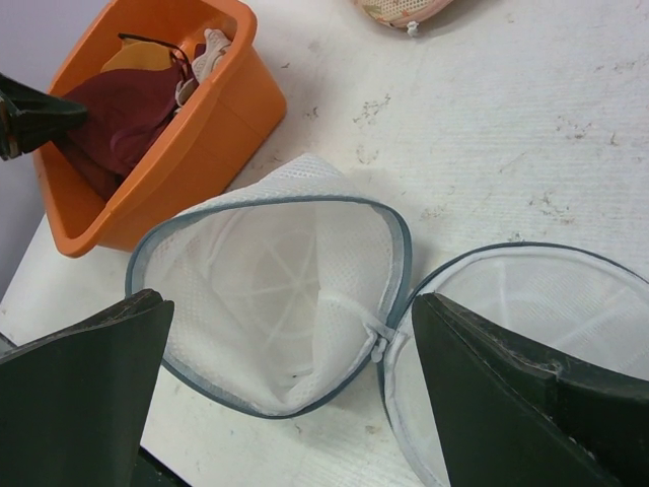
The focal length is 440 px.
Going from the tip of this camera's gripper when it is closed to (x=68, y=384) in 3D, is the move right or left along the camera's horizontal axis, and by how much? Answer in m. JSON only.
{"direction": "left", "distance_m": 0.038}

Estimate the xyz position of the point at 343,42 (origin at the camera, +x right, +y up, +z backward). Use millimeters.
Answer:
(19, 209, -458)

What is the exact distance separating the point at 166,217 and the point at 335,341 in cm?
22.9

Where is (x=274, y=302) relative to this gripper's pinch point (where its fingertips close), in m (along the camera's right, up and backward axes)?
(-0.030, -0.032, -0.219)

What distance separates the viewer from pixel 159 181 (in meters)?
0.365

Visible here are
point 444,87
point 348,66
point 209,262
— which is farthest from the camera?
point 348,66

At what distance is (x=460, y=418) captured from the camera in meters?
0.109

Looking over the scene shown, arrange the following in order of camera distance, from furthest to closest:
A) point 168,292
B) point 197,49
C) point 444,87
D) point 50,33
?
1. point 50,33
2. point 197,49
3. point 444,87
4. point 168,292

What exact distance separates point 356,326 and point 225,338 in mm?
84

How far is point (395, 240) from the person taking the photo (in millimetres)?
302

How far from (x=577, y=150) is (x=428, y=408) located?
189 mm

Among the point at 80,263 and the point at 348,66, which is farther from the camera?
the point at 80,263

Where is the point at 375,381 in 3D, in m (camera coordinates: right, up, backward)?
(0.034, -0.094, -0.302)

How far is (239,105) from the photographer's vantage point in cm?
39.5

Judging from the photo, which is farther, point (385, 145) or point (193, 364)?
point (385, 145)

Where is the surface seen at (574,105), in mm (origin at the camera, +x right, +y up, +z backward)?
(167, 93, -302)

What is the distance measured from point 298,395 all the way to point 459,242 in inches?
5.83

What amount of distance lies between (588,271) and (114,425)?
0.257 metres

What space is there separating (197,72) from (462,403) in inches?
17.50

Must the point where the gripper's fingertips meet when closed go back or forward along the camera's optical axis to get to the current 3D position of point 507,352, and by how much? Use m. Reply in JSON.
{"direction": "back", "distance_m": 0.058}

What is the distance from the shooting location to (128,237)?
0.404 meters

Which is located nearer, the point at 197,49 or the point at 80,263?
the point at 197,49

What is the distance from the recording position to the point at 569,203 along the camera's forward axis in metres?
0.280

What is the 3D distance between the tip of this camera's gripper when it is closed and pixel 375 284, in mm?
155

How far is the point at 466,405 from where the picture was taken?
0.346 feet

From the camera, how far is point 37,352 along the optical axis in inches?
3.27

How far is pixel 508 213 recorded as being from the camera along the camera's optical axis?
297 mm
